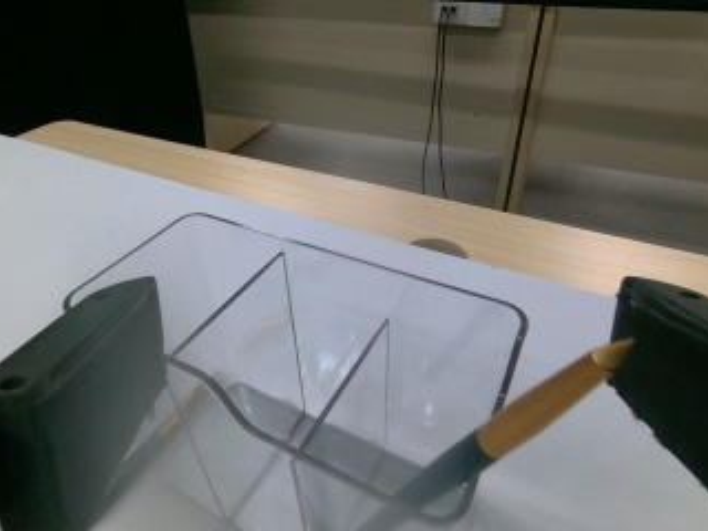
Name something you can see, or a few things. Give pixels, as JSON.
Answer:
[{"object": "clear organizer", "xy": [237, 332]}]

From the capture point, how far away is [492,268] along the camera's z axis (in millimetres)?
312

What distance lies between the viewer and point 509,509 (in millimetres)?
190

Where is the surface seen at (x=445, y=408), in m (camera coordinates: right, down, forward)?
(0.032, 0.050, 0.171)

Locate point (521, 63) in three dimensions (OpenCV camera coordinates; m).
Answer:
(0.433, -0.527, 1.257)

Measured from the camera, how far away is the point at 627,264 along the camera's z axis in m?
0.342

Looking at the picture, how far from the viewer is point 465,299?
0.142 metres

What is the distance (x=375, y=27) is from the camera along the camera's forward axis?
135.9 centimetres

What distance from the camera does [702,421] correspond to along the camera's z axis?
0.230ft

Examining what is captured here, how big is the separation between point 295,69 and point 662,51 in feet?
3.303

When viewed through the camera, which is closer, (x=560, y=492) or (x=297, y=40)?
(x=560, y=492)

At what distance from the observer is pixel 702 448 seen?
2.78 inches

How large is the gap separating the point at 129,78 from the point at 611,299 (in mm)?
1187

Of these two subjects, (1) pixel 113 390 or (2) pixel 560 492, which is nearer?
(1) pixel 113 390

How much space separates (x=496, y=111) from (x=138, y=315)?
1.425m

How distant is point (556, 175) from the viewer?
176.5cm

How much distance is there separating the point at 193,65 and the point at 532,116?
3.075ft

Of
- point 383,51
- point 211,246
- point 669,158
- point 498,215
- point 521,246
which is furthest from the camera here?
point 383,51
